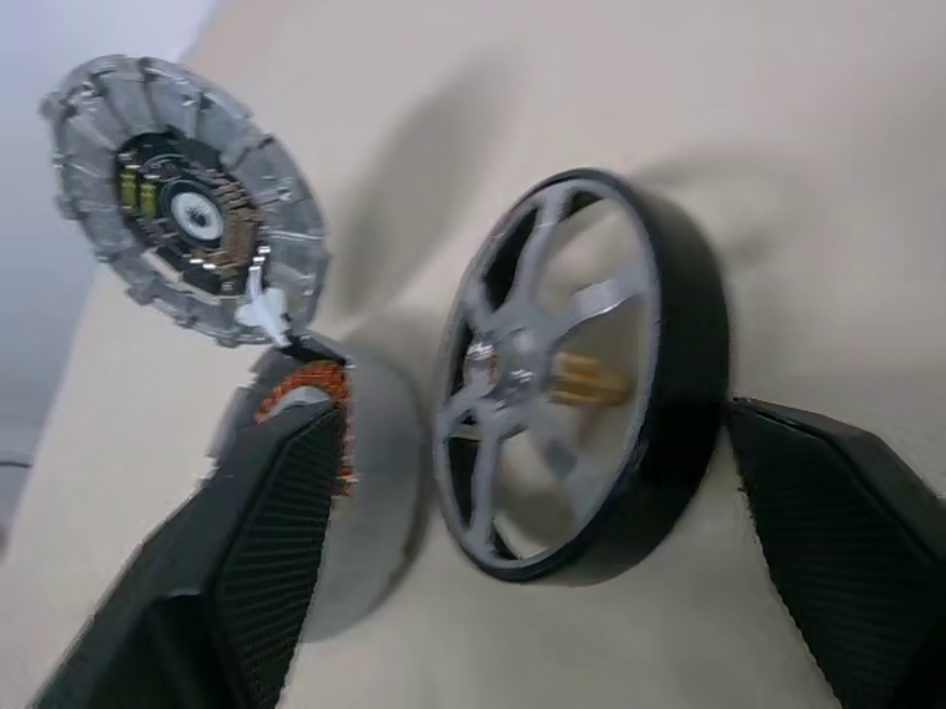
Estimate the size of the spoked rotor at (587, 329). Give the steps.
Real span ≈ 7.0 cm
Endpoints: (561, 577), (605, 173)
Apparent span = √((605 − 561)² + (577 − 173)²) = 406 px
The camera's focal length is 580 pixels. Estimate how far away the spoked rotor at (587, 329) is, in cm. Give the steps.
Depth = focal length × real span / apparent span = 580 × 7.0 / 406 = 10.0 cm
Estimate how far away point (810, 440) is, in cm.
7.4
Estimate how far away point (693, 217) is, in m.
0.12
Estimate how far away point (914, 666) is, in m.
0.06
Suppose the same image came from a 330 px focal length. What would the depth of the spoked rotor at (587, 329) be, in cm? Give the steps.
Depth = focal length × real span / apparent span = 330 × 7.0 / 406 = 5.7 cm
